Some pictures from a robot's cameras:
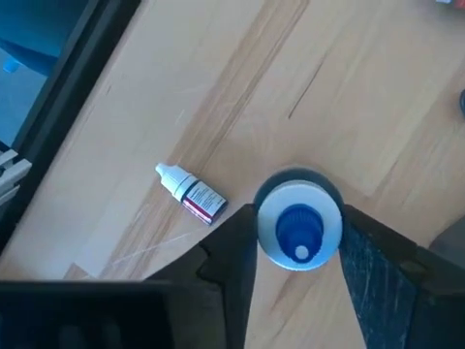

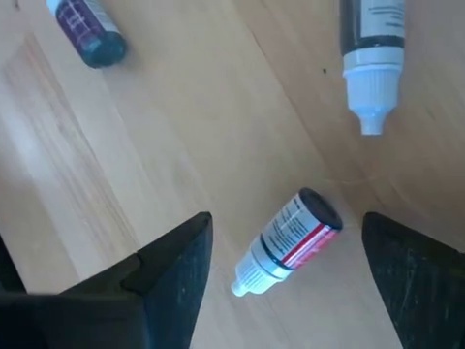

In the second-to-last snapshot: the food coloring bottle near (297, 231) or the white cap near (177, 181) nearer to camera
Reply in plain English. I'd say the food coloring bottle.
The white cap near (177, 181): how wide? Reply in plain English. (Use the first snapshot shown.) Close to 0.015 metres.
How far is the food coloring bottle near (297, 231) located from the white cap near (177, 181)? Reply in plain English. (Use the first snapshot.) It's about 0.112 metres.
